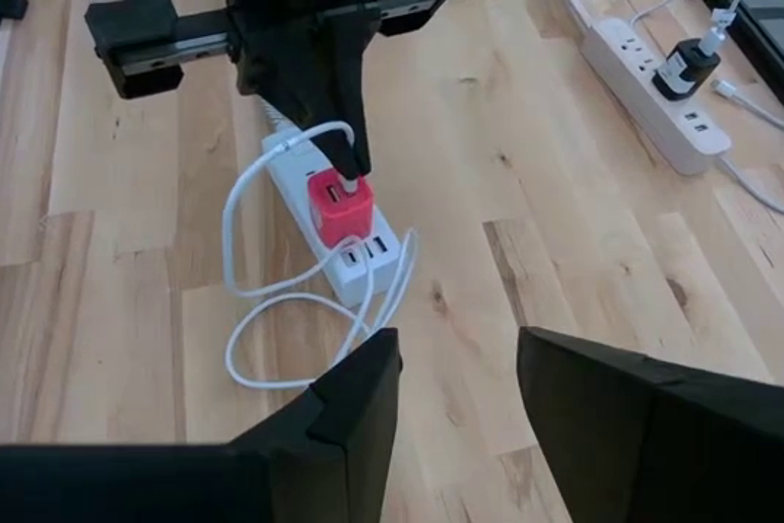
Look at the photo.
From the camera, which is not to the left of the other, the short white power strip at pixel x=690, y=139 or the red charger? the short white power strip
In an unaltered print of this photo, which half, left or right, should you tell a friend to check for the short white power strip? right
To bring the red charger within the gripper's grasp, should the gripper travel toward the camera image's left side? yes
